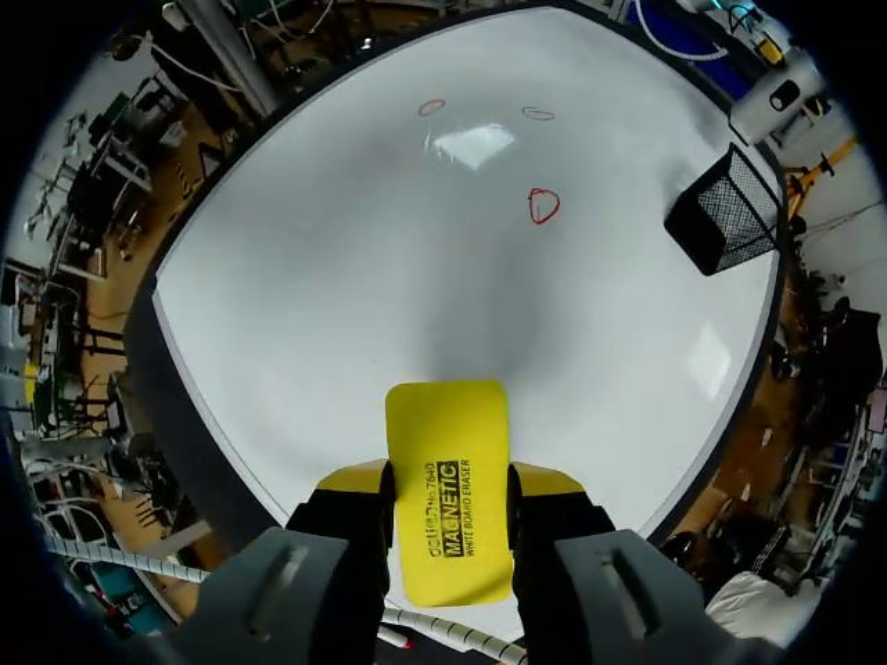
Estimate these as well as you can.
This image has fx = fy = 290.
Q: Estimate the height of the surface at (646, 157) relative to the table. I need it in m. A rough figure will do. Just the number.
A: 0.00
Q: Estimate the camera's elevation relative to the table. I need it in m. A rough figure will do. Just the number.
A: 0.20
